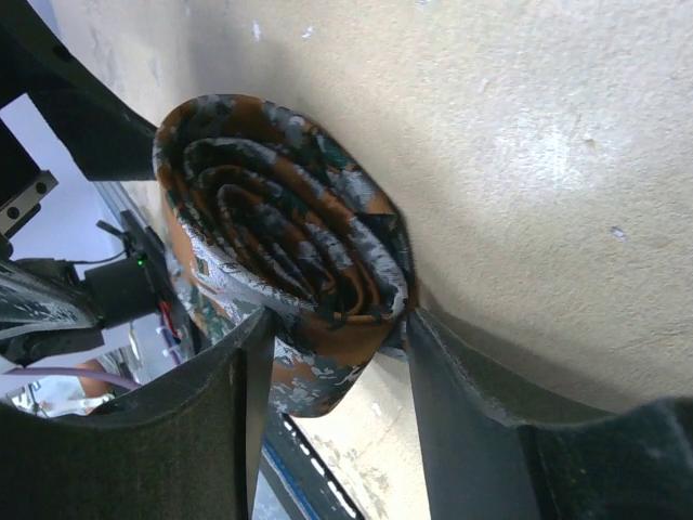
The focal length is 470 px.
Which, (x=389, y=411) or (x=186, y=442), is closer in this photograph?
(x=186, y=442)

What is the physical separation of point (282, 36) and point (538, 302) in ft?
0.42

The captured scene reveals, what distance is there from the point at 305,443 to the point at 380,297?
0.617ft

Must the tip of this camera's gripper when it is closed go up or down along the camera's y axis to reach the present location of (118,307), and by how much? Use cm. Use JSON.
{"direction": "down", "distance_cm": 2.7}

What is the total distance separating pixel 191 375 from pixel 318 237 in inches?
3.03

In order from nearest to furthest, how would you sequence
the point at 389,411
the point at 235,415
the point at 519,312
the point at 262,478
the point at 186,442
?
1. the point at 186,442
2. the point at 235,415
3. the point at 519,312
4. the point at 389,411
5. the point at 262,478

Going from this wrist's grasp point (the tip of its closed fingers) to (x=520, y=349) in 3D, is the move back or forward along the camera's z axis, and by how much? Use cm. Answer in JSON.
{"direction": "back", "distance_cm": 2.2}

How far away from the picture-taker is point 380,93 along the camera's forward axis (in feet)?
0.46

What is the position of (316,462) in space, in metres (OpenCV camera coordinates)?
(-0.019, 0.127, 0.293)

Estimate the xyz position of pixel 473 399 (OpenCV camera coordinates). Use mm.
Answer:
(21, 23, 77)

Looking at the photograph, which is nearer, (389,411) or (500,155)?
(500,155)

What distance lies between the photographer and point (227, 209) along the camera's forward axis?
159 mm

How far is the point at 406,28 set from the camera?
12.4 cm

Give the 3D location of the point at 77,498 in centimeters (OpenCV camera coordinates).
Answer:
(-2.6, 2.3, 4.5)

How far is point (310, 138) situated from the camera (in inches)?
6.48

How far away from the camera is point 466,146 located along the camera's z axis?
0.12 meters

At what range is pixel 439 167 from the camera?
0.13 meters

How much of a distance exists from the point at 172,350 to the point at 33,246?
12.26 inches

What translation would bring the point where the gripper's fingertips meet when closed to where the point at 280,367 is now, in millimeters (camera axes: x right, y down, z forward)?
(-19, 17, 2)

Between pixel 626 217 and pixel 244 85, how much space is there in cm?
16.8

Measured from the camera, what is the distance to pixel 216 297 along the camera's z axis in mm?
147

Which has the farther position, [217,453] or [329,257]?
[329,257]

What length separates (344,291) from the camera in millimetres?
153

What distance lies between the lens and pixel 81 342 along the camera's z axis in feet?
1.35

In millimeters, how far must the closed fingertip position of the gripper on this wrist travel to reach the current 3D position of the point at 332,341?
12

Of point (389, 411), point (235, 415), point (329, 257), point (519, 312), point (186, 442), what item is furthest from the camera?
point (389, 411)

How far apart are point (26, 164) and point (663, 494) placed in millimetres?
281
